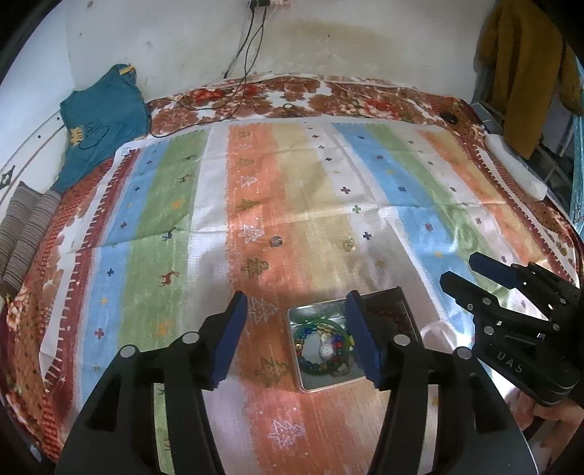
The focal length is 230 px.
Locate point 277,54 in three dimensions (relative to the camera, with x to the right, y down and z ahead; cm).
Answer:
(-7.3, -74.8, 67.3)

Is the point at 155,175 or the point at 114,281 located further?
the point at 155,175

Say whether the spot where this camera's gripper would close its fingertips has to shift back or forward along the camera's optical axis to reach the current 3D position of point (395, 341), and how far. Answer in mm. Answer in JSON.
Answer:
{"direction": "back", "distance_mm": 54}

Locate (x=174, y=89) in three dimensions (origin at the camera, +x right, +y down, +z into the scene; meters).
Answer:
(-0.522, -0.650, 0.698)

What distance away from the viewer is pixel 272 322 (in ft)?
0.886

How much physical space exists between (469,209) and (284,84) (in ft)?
2.530

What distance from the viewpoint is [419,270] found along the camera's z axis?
0.316 meters

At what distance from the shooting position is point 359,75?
77.3 centimetres

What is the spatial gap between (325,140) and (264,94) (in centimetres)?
37.9

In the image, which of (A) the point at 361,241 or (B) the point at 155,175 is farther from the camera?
(B) the point at 155,175

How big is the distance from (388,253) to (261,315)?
216 millimetres

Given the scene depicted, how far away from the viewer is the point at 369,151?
1.735 ft

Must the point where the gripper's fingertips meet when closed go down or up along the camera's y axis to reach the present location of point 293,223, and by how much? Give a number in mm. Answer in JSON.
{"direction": "up", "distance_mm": 64}

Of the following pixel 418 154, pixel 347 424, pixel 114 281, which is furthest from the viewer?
pixel 418 154

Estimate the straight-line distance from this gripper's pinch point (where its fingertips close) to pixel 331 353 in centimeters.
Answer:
16.1

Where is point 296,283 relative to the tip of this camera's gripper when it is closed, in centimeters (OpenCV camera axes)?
(0.1, 2.4, 17.9)

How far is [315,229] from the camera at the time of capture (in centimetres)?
36.5

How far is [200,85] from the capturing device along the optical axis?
2.337 ft

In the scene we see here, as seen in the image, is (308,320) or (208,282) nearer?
(308,320)

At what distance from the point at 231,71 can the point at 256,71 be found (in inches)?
4.08

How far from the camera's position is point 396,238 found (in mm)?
356

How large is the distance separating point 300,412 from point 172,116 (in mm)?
886

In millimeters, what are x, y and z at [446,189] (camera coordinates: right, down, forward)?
(380, -129, 464)

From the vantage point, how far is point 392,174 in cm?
47.2

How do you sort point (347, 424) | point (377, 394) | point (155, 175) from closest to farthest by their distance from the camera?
1. point (347, 424)
2. point (377, 394)
3. point (155, 175)

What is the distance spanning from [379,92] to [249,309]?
3.110ft

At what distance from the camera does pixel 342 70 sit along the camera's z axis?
2.466 feet
